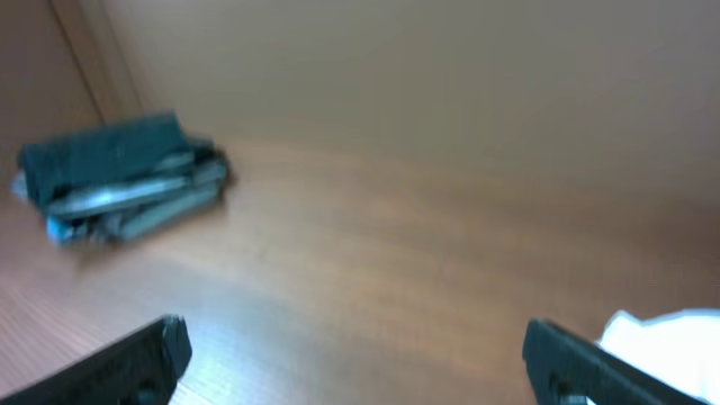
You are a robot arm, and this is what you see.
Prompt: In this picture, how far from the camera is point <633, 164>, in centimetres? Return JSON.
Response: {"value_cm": 52.0}

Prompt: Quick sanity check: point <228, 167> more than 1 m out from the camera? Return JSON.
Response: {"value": false}

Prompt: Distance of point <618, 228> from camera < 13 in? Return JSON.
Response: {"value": false}

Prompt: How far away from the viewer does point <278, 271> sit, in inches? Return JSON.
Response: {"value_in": 18.7}

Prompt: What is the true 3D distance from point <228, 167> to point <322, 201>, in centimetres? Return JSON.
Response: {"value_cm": 25.7}

